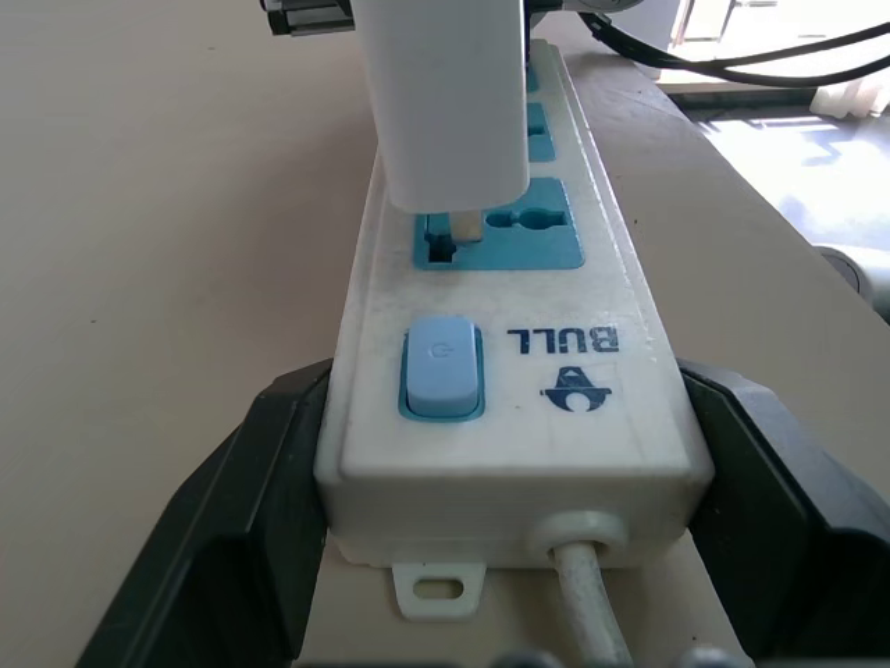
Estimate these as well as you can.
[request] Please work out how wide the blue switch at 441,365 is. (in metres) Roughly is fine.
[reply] 0.01 m
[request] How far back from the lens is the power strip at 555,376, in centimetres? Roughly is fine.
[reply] 9 cm
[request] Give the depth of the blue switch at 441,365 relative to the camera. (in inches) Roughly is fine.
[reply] 3 in
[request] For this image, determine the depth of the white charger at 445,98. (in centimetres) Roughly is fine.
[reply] 7 cm
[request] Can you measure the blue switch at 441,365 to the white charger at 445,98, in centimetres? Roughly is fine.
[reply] 4 cm
